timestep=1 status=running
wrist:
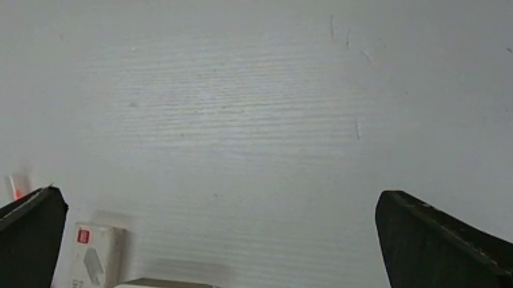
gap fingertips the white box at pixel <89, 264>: 221 mm
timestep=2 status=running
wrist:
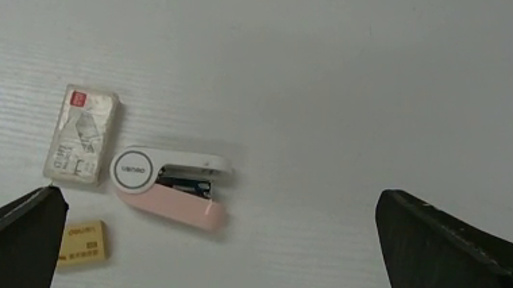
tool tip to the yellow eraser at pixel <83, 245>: 163 mm
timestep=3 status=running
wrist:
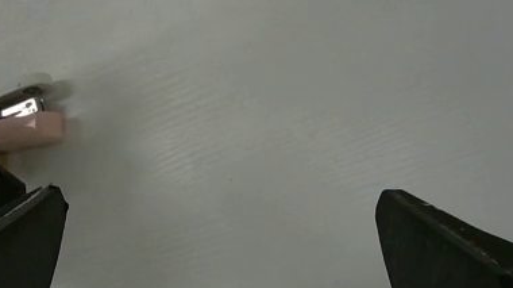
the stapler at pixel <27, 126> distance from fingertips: 202 mm
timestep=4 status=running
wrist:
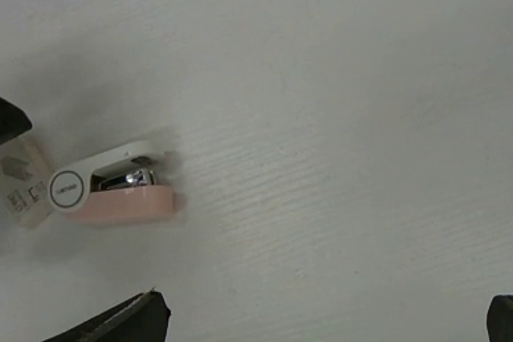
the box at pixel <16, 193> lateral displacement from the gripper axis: 180 mm left
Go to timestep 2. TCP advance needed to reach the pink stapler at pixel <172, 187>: 82 mm
